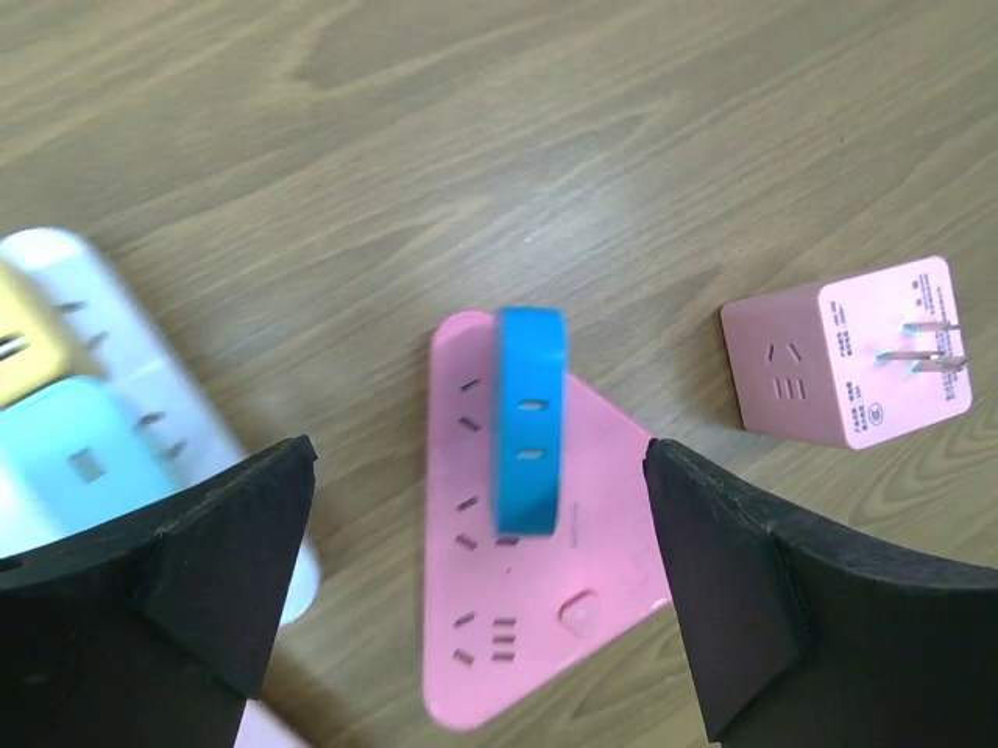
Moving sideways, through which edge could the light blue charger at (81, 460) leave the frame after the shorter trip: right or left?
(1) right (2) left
(2)
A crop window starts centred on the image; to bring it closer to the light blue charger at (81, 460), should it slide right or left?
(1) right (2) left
(2)
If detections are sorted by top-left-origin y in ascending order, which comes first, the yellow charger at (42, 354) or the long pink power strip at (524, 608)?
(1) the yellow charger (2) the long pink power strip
(1)
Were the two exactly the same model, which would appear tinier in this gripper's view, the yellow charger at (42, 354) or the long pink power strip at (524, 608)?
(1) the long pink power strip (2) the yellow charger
(1)
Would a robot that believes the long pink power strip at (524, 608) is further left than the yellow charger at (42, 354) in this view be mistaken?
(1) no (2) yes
(2)
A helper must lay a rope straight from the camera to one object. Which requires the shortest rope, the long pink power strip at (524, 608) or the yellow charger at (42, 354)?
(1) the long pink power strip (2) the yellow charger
(2)
